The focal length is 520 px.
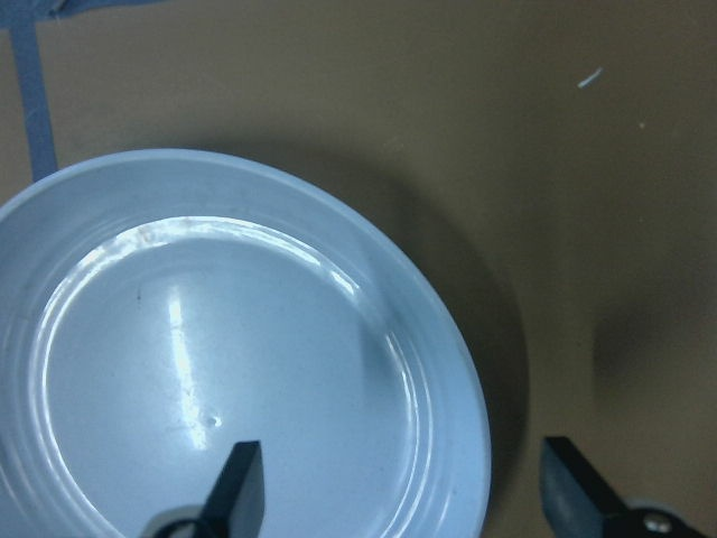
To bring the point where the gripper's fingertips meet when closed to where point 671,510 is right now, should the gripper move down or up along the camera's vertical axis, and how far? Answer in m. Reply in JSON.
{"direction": "down", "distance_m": 0.027}

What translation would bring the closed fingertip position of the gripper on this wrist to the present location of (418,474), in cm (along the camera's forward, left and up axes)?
(2.4, -0.9, -1.5)

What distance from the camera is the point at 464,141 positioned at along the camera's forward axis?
0.17 m

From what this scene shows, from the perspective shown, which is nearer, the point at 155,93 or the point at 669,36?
the point at 669,36

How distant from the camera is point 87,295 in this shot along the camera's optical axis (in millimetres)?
190

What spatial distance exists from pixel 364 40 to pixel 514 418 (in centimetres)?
13.8

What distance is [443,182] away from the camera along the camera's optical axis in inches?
6.80

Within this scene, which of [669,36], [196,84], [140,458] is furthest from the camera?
[140,458]

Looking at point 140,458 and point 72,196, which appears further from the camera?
point 140,458

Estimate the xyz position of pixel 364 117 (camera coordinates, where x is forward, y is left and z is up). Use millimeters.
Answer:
(172, -1, 50)

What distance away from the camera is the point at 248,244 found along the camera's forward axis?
17.8 cm

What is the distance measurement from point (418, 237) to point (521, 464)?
90mm

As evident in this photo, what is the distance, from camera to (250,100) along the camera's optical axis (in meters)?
0.18

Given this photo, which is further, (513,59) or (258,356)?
(258,356)

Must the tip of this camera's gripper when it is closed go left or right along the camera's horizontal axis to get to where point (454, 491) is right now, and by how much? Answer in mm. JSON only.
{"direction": "right", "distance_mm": 19}

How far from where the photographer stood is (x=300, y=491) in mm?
195

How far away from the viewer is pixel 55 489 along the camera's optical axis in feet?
0.68

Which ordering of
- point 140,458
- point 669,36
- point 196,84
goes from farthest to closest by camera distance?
1. point 140,458
2. point 196,84
3. point 669,36

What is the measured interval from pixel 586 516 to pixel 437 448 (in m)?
0.07

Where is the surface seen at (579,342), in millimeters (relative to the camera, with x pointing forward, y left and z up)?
(176, -74, -25)

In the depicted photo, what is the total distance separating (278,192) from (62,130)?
8.8cm

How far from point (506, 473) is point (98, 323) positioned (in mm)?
160

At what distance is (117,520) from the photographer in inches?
8.16

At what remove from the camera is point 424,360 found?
0.17 m

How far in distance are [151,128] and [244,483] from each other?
0.409 feet

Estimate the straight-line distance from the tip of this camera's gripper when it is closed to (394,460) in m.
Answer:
0.03

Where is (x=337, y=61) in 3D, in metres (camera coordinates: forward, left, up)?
(0.170, 0.008, 0.068)
